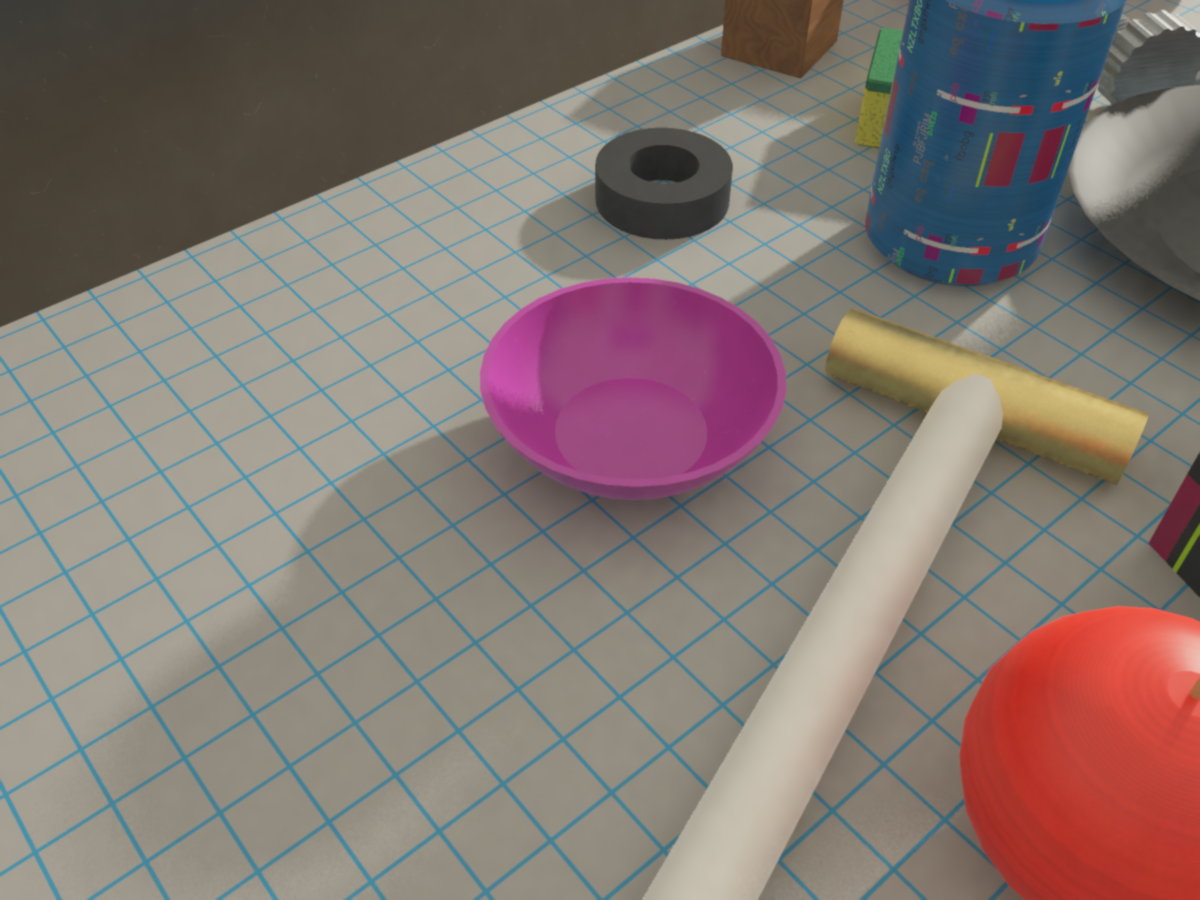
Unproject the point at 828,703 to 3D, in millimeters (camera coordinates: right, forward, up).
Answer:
(63, 314, -70)

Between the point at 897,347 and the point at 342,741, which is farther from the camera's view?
the point at 897,347

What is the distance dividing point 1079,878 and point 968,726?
1.80 inches

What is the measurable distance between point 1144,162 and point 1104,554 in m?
0.240

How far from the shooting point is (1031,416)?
39.6cm

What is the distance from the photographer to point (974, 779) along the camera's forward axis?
279 mm

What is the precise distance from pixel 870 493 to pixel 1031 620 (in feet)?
0.226

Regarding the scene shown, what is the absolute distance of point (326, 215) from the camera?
515 millimetres

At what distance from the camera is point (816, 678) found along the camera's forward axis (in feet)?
1.042

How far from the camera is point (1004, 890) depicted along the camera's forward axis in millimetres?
302

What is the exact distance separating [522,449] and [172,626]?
125mm

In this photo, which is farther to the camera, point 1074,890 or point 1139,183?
point 1139,183

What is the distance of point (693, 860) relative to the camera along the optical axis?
0.927 feet

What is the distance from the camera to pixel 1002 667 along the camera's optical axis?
0.286m

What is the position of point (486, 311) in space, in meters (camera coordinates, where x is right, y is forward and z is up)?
(-0.047, 0.468, 0.057)

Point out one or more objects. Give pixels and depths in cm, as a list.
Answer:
- bowl (632, 386): 43.1 cm

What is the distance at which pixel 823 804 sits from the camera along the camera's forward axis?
1.046 feet

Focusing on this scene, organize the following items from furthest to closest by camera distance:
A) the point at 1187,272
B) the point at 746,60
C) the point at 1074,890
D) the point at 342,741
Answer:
the point at 746,60 → the point at 1187,272 → the point at 342,741 → the point at 1074,890
